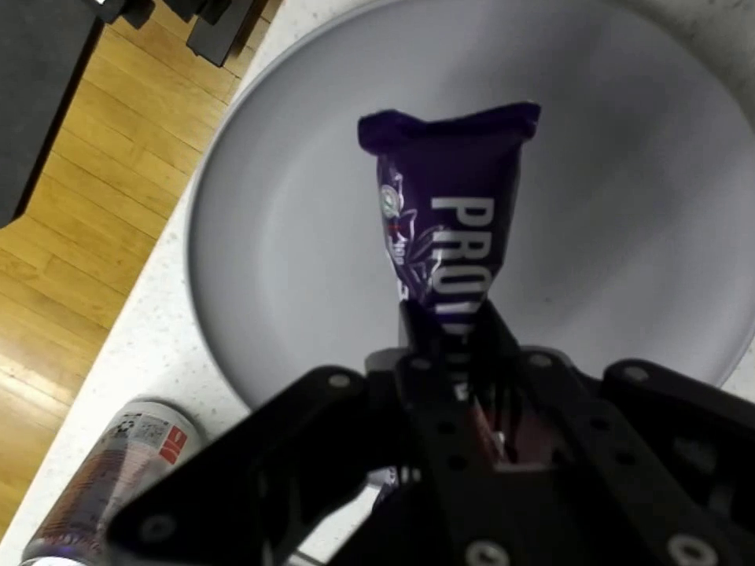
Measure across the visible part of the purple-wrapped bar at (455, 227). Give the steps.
Real span: about 5.5 cm
Edge pixels: (449, 119), (461, 336)
Span in the image = sqrt((461 - 449)^2 + (336 - 119)^2) = 217 px
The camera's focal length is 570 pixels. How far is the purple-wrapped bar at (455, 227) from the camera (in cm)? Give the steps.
Depth = focal length * real span / span in the image = 570 * 5.5 / 217 = 14.4 cm
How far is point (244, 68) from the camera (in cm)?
109.6
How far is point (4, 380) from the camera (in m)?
1.526
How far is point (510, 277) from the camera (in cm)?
27.7
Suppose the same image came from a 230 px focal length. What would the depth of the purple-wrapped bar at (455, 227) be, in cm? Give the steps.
Depth = focal length * real span / span in the image = 230 * 5.5 / 217 = 5.8 cm
